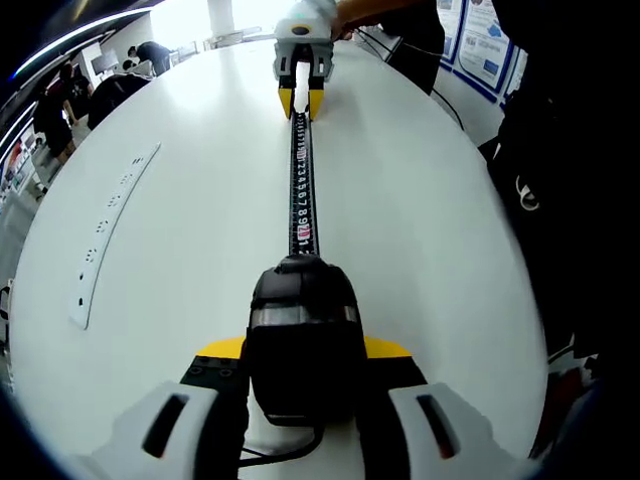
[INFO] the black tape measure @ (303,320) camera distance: 7.3 centimetres
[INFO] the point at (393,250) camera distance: 17.7 centimetres
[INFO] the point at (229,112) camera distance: 29.1 centimetres
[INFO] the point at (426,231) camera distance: 19.0 centimetres
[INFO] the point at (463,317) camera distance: 14.8 centimetres
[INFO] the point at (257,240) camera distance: 17.3 centimetres
